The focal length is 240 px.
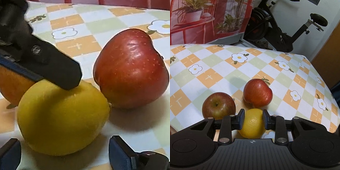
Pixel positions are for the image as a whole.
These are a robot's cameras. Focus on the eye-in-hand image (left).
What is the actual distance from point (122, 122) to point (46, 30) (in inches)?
9.91

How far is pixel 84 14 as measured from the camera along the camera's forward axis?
1.400 ft

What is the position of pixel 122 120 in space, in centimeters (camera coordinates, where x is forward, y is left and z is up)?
(19.6, -3.1, -2.9)

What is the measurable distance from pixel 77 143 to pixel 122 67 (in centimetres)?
6.3

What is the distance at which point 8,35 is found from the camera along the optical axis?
86mm

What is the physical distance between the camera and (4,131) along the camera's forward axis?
0.208m

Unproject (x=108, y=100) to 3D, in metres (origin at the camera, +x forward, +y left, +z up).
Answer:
(0.186, -0.018, -0.012)

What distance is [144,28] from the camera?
0.338 metres

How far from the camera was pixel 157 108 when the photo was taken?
0.199 meters

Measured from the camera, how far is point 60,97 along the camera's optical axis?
145mm

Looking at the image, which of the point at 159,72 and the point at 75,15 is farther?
the point at 75,15

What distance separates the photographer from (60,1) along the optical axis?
33.85 inches

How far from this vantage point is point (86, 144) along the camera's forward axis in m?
0.160

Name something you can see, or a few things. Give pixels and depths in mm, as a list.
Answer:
- dull red-brown apple (8, 86): 200 mm
- glossy red apple (130, 70): 170 mm

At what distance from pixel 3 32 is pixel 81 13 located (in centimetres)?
37.0

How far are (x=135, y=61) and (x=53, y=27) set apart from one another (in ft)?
0.858

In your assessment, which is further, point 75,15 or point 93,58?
point 75,15

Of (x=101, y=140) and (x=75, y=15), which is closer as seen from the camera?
(x=101, y=140)
